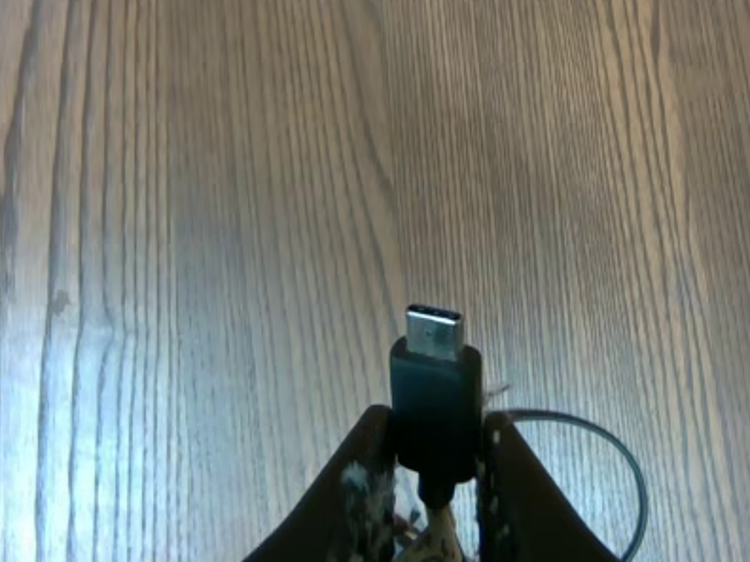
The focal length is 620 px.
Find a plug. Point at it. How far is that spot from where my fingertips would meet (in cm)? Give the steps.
Where the fingertips would meet: pixel (436, 440), depth: about 9.5 cm
Plug: pixel (434, 362), depth: about 9.0 cm
Forward = object depth - fingertip depth = 9.0 - 9.5 = -0.5 cm
Right of the fingertips: about 0.0 cm
Down from the fingertips: about -1.3 cm
Straight-line distance = sqrt(forward^2 + right^2 + down^2) = sqrt((-0.5)^2 + 0.0^2 + (-1.3)^2) = 1.4 cm
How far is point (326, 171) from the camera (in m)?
0.338
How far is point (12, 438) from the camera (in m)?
0.315
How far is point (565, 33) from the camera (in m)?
0.353
